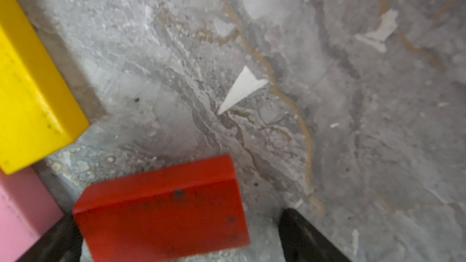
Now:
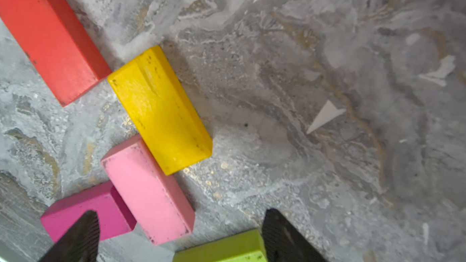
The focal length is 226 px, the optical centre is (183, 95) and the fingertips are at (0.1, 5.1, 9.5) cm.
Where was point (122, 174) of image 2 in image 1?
out of view
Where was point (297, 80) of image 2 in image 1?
[204, 34]
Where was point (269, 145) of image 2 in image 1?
[170, 130]
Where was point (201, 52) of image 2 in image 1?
out of view
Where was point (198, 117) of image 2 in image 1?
[66, 85]
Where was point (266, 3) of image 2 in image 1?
out of view
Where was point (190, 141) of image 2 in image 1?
[36, 118]
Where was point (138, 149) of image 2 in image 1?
out of view
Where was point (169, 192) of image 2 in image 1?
[14, 200]
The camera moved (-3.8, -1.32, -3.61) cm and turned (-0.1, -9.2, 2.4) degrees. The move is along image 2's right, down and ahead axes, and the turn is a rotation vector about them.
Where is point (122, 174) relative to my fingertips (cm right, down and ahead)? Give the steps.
Match in image 1: out of view, so can't triangulate
Depth by eye: about 12.6 cm
Right of the camera: about -3.4 cm
Down from the camera: about 4.1 cm
Offset = (right, down, depth) - fingertips = (-3.4, 4.1, 12.6) - (0.1, 5.1, 9.5) = (-3.5, -1.0, 3.1) cm
Between the fingers? no
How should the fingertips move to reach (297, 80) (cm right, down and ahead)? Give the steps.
Match in image 1: (204, 34)
Lens distortion: small
With the camera's turn undone = (204, 34) rotated by (0.1, 9.2, -2.4) degrees = (239, 30)
Disparity in x = 239 - 297 = -58 px
Pixels from centre = 239 - 183 = 56 px
Depth = (focal length * move right - pixels from centre * move ahead) / disparity = (226 * (-3.8) - 56 * (-3.61)) / (-58) = (-858.8 - (-202.16)) / (-58) = -656.64 / (-58) = 11.3 cm
Right of the camera = (x - centre x) * depth / focal length = (297 - 183) * 11.3 / 226 = 5.7 cm
Down from the camera = (y - centre y) * depth / focal length = (80 - 95) * 11.3 / 226 = -0.8 cm
Offset = (right, down, depth) - fingertips = (5.7, -0.8, 11.3) - (0.1, 5.1, 9.5) = (5.6, -5.9, 1.8) cm
Between the fingers? no
